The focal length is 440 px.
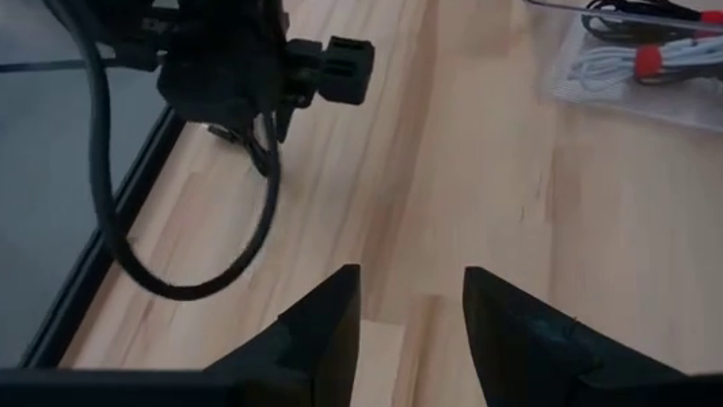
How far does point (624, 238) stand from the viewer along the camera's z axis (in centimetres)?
29.9

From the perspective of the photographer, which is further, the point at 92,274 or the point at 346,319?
the point at 92,274

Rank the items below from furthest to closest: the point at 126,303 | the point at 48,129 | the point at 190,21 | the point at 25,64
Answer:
1. the point at 25,64
2. the point at 48,129
3. the point at 126,303
4. the point at 190,21

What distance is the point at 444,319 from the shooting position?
1.006ft

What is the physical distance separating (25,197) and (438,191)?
2129 mm

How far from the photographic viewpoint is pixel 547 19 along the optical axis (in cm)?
43.0

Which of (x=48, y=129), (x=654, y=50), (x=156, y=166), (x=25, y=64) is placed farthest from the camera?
(x=25, y=64)

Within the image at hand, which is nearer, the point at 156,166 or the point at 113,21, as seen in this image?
the point at 113,21

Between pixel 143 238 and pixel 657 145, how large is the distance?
45.5cm

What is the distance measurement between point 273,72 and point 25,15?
11.502 ft

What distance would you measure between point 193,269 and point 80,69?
2.476m

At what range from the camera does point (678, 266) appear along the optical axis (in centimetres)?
28.0

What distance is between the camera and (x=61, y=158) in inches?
78.05

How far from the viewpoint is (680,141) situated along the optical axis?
0.324 metres

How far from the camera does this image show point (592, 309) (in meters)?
0.282

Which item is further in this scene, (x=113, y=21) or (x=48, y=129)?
(x=48, y=129)

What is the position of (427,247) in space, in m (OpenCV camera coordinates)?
(0.052, 0.034, 0.339)

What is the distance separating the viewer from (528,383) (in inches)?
2.78

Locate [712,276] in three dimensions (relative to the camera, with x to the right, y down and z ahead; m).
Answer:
(0.227, 0.047, 0.271)

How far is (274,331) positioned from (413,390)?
0.246 m

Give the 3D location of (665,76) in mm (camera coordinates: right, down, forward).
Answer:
(241, -101, 339)

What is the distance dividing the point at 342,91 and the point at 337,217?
0.374 ft

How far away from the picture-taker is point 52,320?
387mm
